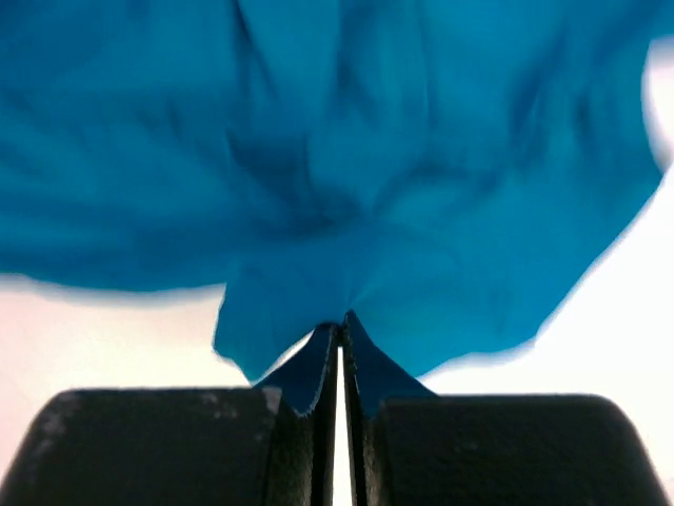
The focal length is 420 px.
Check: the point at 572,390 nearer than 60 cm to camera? yes
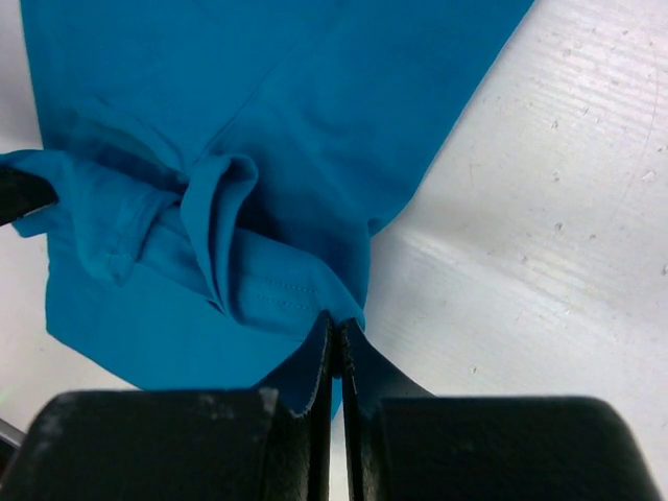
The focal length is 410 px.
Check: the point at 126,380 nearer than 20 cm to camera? no
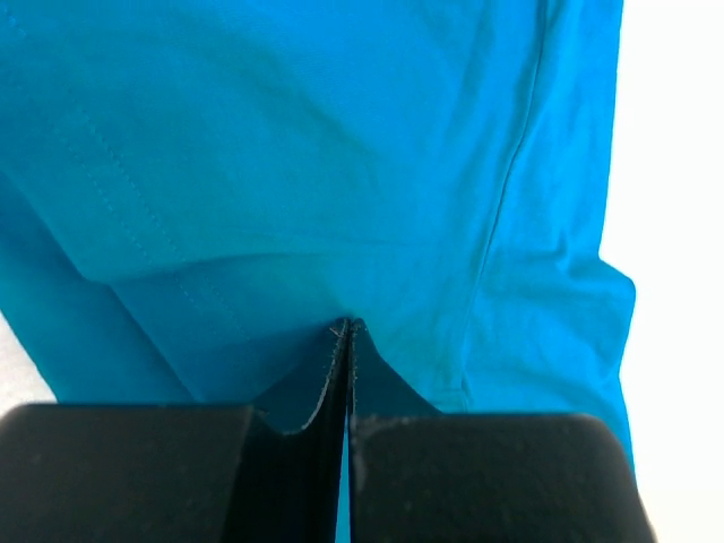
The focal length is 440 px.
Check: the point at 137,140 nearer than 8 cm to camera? no
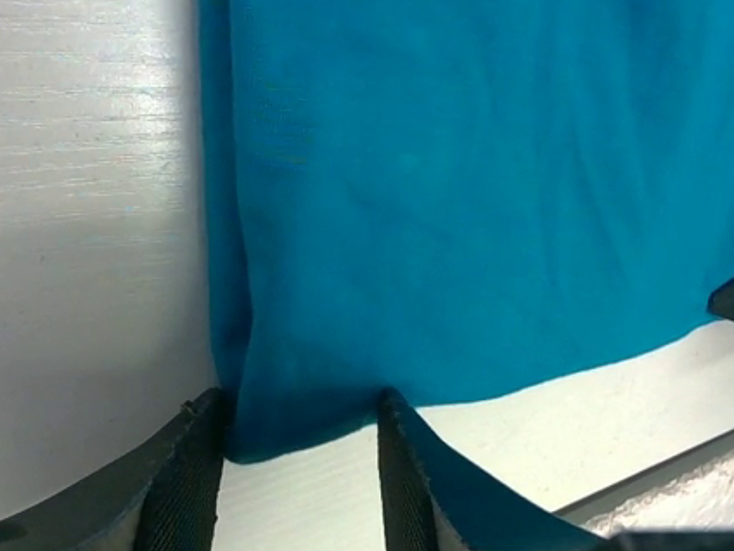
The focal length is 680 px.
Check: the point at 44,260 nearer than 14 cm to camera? yes
